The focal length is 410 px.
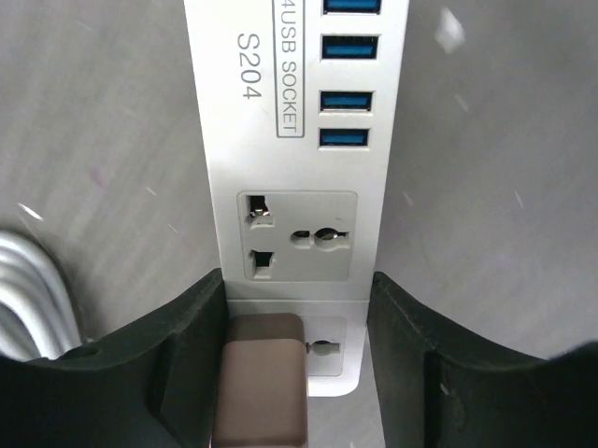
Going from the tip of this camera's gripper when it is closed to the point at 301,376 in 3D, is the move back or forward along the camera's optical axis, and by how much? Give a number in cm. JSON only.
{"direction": "back", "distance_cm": 3.2}

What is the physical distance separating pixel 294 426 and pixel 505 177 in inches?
5.36

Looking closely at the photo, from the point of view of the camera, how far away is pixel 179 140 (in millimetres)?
161

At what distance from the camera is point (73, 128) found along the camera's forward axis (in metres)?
0.16

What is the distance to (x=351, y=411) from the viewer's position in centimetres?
25.3

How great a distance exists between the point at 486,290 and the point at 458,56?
119 millimetres

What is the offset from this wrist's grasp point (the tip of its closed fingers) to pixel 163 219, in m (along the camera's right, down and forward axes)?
(-0.059, -0.022, 0.030)

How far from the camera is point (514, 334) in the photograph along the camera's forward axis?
0.736 feet

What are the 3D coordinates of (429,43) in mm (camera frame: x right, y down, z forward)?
(47, -66, 146)

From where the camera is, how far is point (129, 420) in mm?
66

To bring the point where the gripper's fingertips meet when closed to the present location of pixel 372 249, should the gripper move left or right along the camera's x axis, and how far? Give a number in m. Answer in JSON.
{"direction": "right", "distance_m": 0.024}

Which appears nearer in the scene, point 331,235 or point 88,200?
point 331,235

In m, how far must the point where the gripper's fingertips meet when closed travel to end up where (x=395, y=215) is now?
0.06

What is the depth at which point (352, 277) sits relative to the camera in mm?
131

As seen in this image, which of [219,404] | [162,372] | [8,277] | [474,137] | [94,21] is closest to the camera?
[162,372]

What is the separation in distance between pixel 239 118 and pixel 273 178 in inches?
0.74

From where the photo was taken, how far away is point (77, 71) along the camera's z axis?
0.15 metres

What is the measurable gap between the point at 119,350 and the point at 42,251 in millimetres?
140

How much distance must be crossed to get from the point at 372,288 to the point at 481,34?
0.10m

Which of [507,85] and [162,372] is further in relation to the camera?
[507,85]

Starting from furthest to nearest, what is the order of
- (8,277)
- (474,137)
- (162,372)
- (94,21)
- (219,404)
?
(8,277) > (474,137) > (94,21) > (219,404) > (162,372)

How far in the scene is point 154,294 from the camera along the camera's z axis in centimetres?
20.0

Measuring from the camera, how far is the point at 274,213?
11.7 centimetres

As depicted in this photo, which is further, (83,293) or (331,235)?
(83,293)

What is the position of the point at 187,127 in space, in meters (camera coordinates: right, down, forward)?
(-0.044, -0.038, 0.159)

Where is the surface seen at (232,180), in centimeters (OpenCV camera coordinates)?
(-1.8, -1.2, 11.1)

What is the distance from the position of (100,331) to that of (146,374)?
6.34 inches
